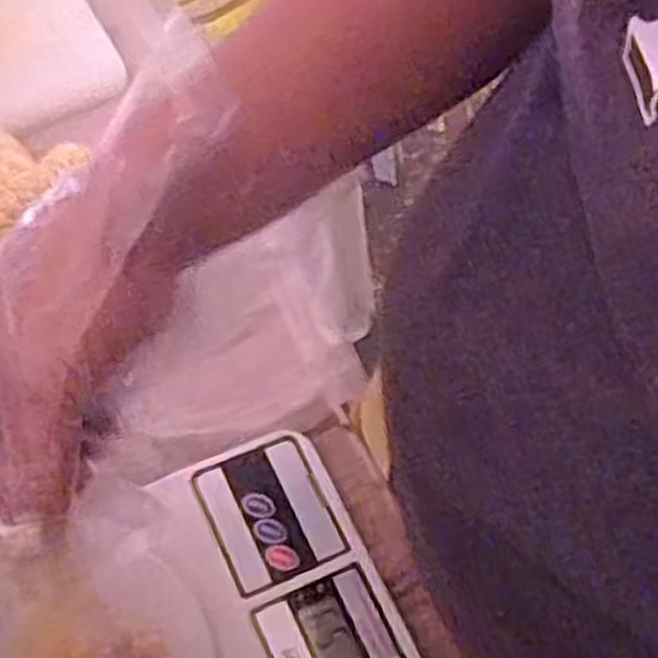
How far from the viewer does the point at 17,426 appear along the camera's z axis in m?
0.289

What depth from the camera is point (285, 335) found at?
1.547 feet

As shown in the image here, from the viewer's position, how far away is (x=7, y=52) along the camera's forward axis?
1.995 feet

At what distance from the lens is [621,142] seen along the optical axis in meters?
0.210

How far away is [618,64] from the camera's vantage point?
207 millimetres

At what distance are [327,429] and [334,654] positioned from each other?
4.83 inches

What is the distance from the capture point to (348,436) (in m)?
0.488

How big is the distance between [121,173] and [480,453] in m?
0.142

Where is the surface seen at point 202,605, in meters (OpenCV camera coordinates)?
(-0.056, 0.124, 0.415)

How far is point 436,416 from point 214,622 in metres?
0.190

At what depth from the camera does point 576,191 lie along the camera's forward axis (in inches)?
9.18

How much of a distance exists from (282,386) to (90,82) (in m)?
0.263

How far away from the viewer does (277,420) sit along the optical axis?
47.4cm

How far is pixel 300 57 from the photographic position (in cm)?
31.2

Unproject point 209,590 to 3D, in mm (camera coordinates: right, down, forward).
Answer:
(-54, 119, 421)

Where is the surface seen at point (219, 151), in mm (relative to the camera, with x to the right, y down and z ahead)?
(-35, -58, 306)
